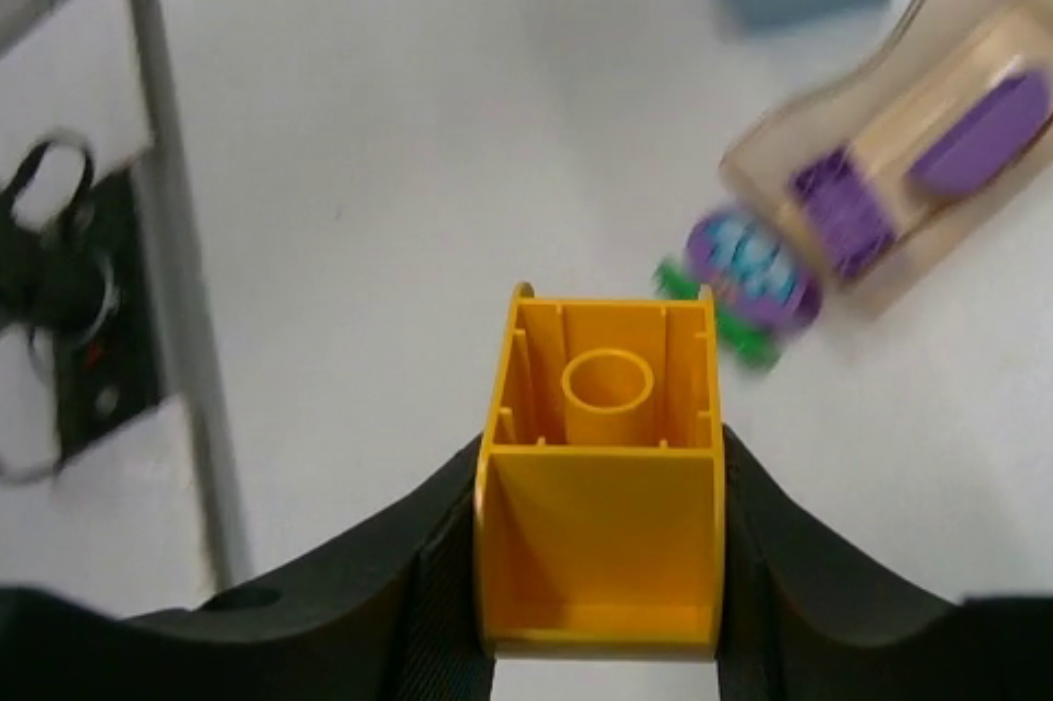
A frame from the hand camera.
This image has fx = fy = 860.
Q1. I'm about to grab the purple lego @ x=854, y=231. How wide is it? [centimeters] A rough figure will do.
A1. 3 centimeters

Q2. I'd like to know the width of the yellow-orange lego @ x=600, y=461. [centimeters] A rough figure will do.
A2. 3 centimeters

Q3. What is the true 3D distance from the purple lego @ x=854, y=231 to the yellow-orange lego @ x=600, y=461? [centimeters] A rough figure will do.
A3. 29 centimeters

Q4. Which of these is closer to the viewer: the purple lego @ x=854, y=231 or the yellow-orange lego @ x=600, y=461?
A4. the yellow-orange lego

